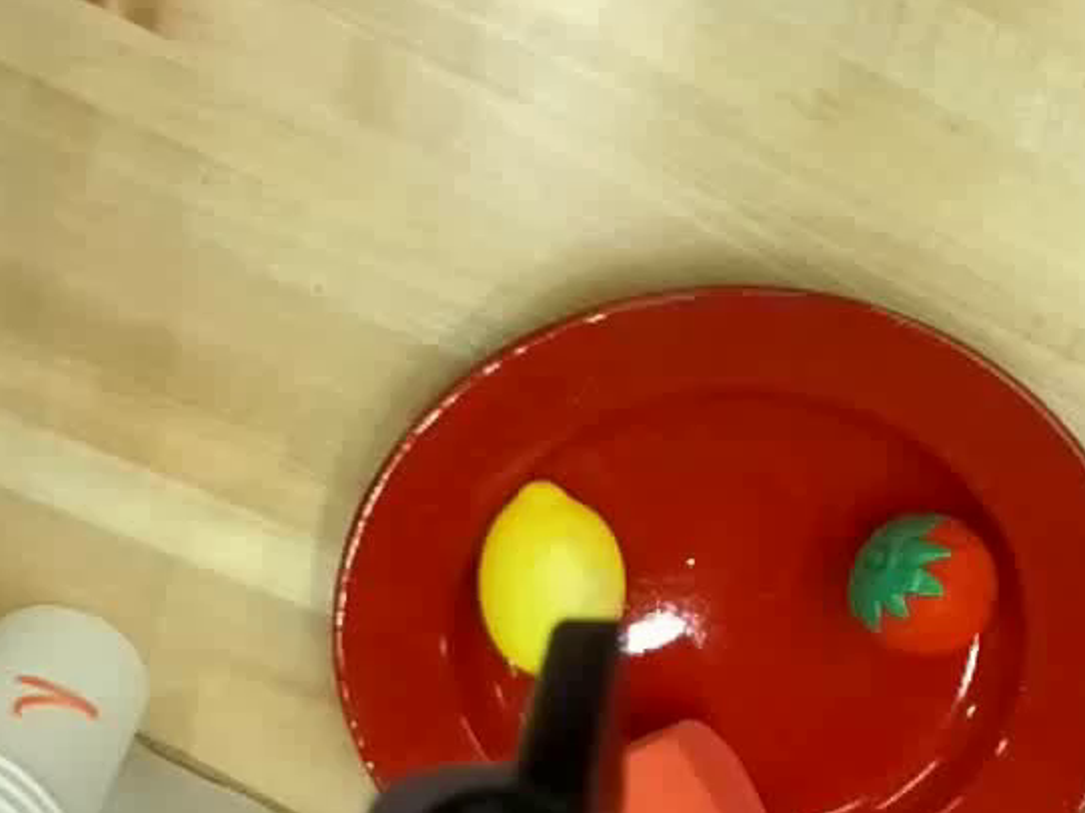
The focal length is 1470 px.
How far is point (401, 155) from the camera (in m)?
0.415
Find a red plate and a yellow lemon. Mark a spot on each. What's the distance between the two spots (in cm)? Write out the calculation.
Red plate: at (753, 417), depth ≈ 45.0 cm
Yellow lemon: at (549, 573), depth ≈ 44.0 cm
Difference in the image plane ≈ 7.7 cm
Depth difference = 45.0 − 44.0 = 1.0 cm
Total distance = √(difference in the image plane² + depth difference²) = √(7.7² + 1.0²) = 7.8 cm
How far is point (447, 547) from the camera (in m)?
0.458
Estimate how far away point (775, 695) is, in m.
0.497
